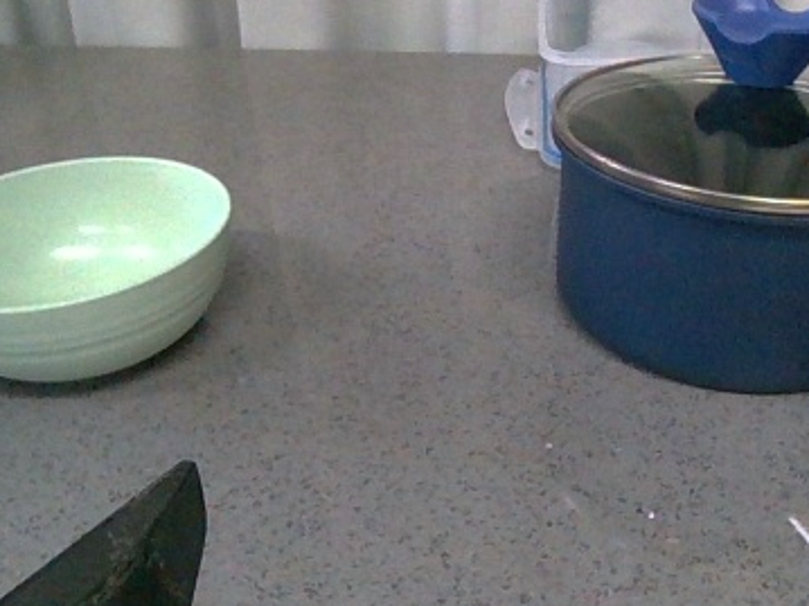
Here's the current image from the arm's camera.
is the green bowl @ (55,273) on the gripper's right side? nope
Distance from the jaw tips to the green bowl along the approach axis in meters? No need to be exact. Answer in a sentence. In the gripper's forward direction, the gap from the tips to the green bowl measures 0.30 metres.
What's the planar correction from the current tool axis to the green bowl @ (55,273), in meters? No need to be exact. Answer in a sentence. To line the gripper up with the green bowl @ (55,273) in its own frame, it should move 0.21 metres left and 0.14 metres down.
